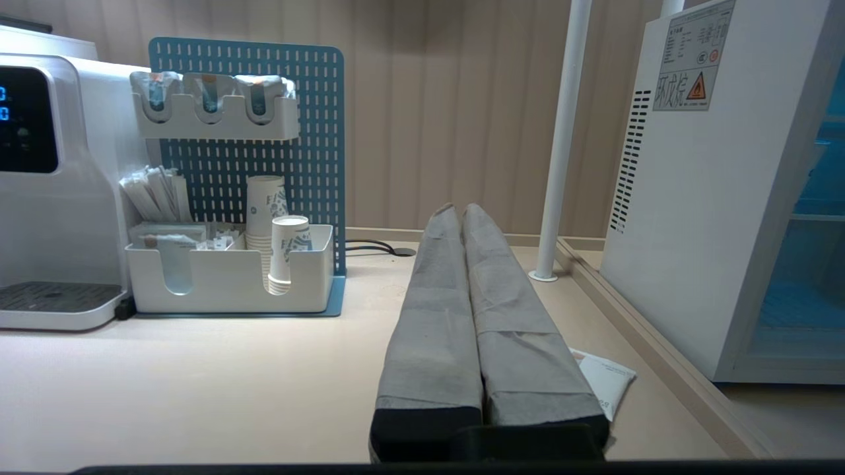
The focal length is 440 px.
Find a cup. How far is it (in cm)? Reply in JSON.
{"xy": [292, 228], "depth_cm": 62.2}
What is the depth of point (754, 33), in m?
0.473
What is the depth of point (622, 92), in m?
0.943
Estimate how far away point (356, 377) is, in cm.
51.6
